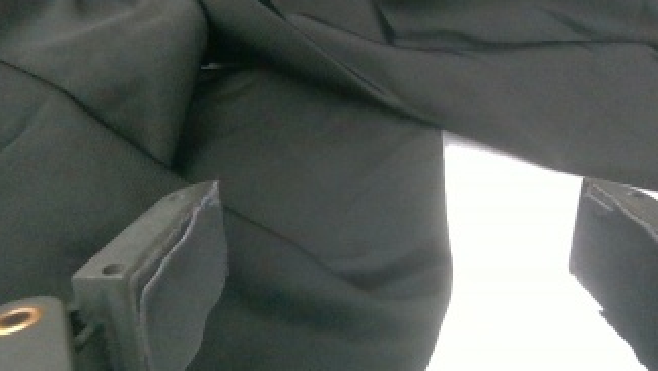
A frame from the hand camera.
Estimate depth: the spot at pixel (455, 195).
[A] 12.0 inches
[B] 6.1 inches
[B] 6.1 inches
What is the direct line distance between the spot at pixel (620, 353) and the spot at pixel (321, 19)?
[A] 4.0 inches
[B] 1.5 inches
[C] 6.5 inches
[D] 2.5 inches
[C] 6.5 inches
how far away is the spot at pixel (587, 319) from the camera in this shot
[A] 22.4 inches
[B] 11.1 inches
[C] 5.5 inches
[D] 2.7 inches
[C] 5.5 inches
